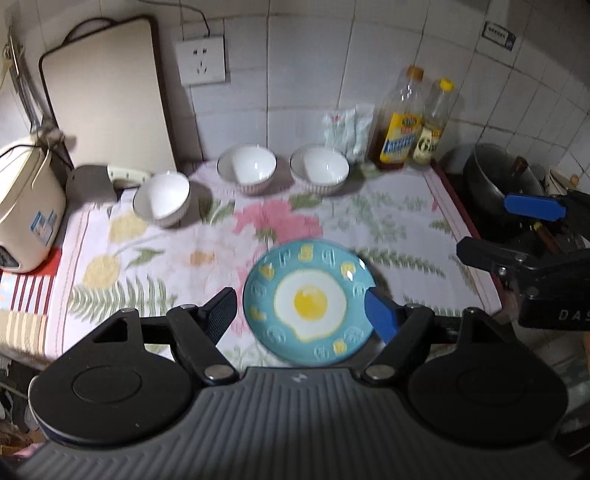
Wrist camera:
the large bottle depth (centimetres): 52.2
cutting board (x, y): (107, 100)
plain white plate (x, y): no plain white plate in view
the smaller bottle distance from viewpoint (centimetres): 54.5
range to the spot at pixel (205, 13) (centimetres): 34.2
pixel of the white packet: (349, 131)
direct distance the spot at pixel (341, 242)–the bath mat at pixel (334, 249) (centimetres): not visible
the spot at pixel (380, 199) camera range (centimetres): 57.9
